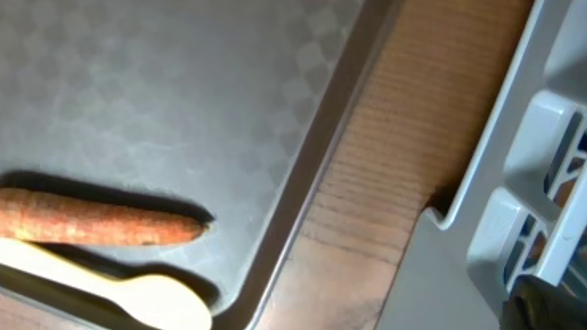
**Along the viewing direction, how far away is the point at (149,39), in mm? A rough figure will do. Just the number.**
251

**Compare the point at (528,247) with the point at (385,47): which one is closer to the camera?**
point at (528,247)

**camera to the point at (559,179) distance pls
[mm] A rough figure will do. Just the number.**
254

**How far away does the point at (166,203) sit from the point where this was shot, in mm? A rough figure will do. Just the number.**
279

**how far away is the point at (528,247) from the point at (31,290)
[mm] A rough figure will do. Just the number.**
258

**How far is the point at (559,179) from the point at (166,203), in mm? A rough figure will do. Just the number.**
194

